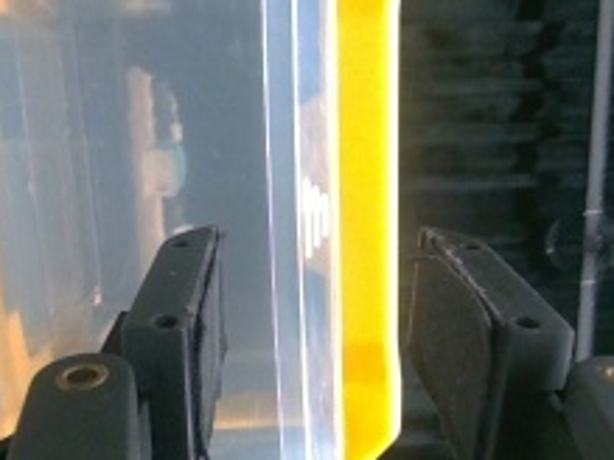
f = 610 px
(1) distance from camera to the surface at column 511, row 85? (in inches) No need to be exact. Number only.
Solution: 78
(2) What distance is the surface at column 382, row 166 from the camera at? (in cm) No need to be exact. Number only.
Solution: 14
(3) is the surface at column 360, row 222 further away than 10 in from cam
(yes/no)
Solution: no
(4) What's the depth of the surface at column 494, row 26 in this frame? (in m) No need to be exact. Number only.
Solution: 1.95
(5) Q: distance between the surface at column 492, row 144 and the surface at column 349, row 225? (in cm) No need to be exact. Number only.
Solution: 196
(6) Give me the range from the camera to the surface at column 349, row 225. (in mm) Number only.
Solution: 140
